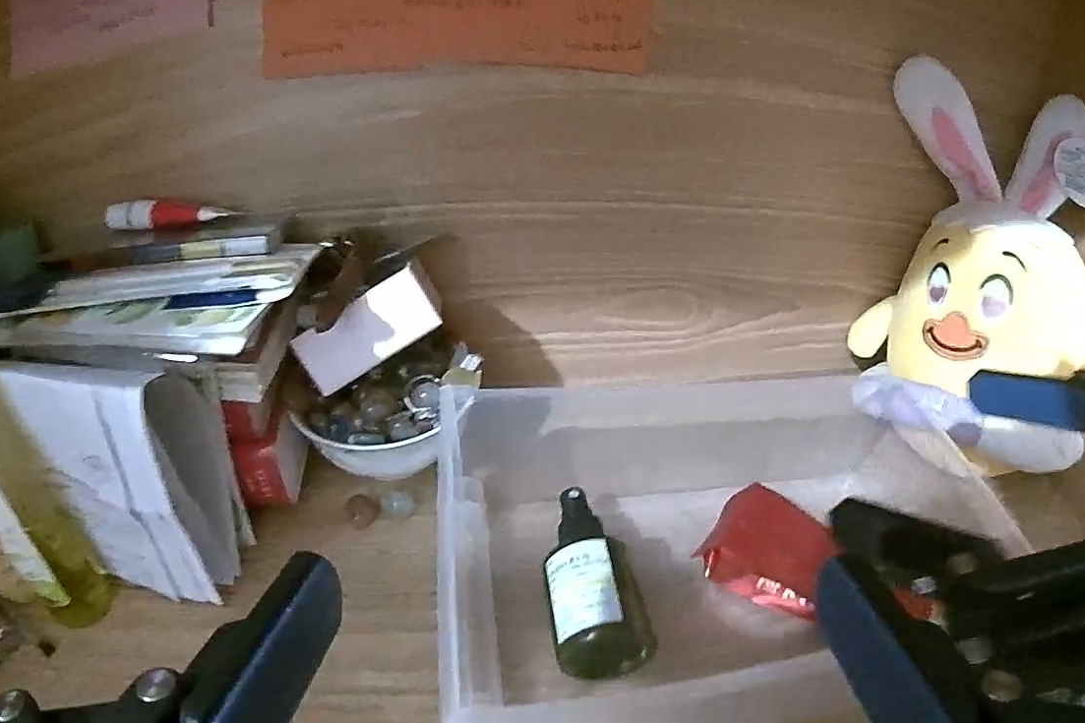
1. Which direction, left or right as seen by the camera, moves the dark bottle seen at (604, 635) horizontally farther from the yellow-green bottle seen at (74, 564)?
right
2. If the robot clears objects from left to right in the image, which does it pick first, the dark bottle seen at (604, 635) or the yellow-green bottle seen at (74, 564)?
the yellow-green bottle
